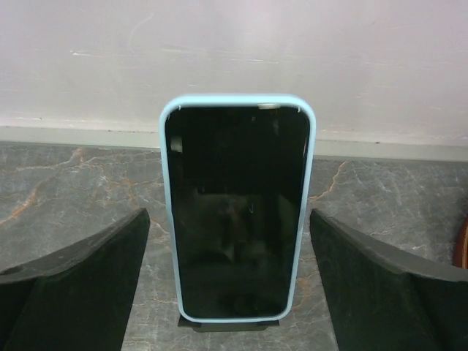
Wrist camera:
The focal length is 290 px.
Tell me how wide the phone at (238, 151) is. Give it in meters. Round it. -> To grasp the phone at (238, 151), the gripper must open about 0.07 meters.
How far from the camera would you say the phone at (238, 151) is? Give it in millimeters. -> The phone at (238, 151) lies at roughly 134 millimeters from the camera.
